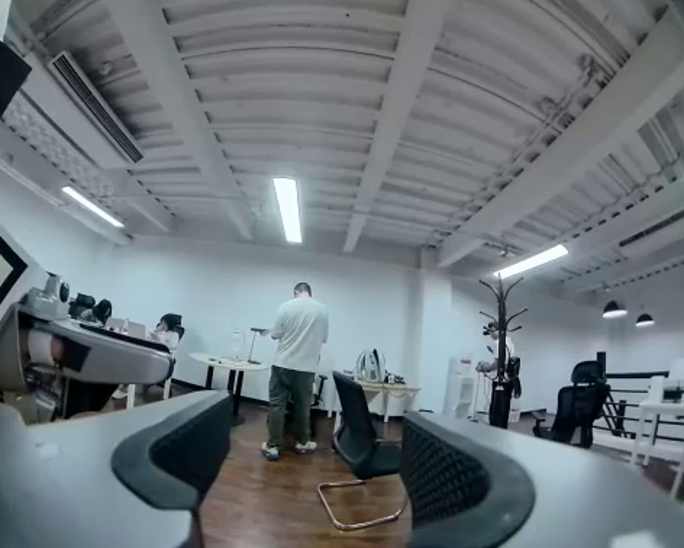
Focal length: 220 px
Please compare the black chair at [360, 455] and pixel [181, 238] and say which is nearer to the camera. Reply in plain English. The black chair at [360, 455], by the look of it.
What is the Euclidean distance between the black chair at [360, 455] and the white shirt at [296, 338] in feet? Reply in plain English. Around 3.4 feet.
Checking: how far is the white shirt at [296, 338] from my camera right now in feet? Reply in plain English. It's roughly 5.9 feet from the lens.
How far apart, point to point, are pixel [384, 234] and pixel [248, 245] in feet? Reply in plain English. About 7.1 feet, straight-line.
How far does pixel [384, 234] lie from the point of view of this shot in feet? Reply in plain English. Depth: 11.1 feet.
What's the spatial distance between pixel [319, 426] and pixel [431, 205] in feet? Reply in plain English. I get 10.1 feet.
